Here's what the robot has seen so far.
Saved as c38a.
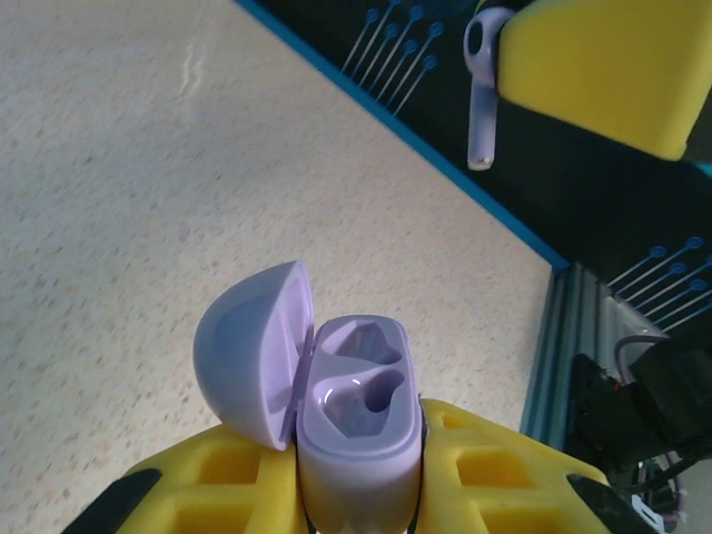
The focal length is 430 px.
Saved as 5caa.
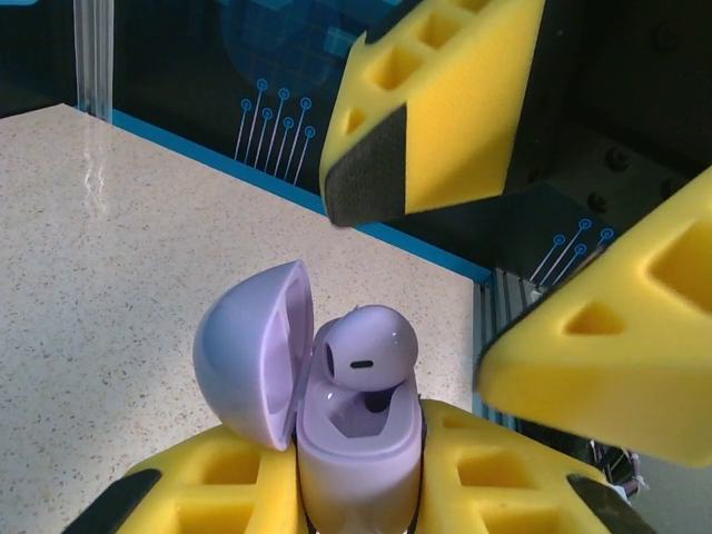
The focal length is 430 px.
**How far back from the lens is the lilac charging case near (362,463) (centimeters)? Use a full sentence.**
The scene depth at the lilac charging case near (362,463) is 6.1 centimetres.

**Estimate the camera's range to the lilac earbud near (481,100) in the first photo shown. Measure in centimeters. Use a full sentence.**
The distance between the lens and the lilac earbud near (481,100) in the first photo shown is 9.7 centimetres.

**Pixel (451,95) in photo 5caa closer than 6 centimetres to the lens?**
No.

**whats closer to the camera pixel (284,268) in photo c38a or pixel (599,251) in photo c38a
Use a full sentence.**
Depth-wise, of pixel (284,268) in photo c38a and pixel (599,251) in photo c38a, the nearer is pixel (284,268) in photo c38a.

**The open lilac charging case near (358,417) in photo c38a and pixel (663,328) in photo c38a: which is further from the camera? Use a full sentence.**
Of the open lilac charging case near (358,417) in photo c38a and pixel (663,328) in photo c38a, the one farther from the camera is pixel (663,328) in photo c38a.

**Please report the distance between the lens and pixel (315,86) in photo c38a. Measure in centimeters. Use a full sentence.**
The range from the camera to pixel (315,86) in photo c38a is 60.4 centimetres.

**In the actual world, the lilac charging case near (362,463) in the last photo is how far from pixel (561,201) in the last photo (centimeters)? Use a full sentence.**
The estimated distance from pixel (561,201) in the last photo to the lilac charging case near (362,463) in the last photo is 67.0 centimetres.

